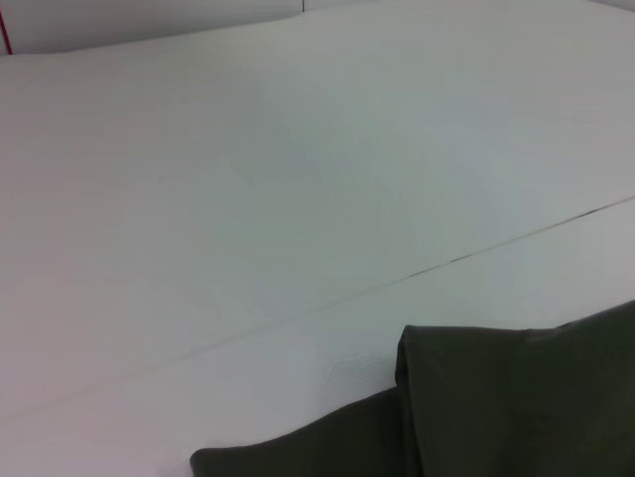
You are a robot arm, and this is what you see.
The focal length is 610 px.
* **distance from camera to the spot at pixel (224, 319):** 337 millimetres
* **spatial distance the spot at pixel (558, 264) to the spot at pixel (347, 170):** 180 millimetres
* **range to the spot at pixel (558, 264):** 376 millimetres
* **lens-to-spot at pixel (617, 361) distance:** 270 millimetres
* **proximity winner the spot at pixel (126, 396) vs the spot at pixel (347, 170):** the spot at pixel (126, 396)
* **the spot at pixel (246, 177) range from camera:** 479 millimetres
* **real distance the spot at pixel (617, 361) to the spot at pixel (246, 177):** 299 millimetres
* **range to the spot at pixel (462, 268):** 374 millimetres
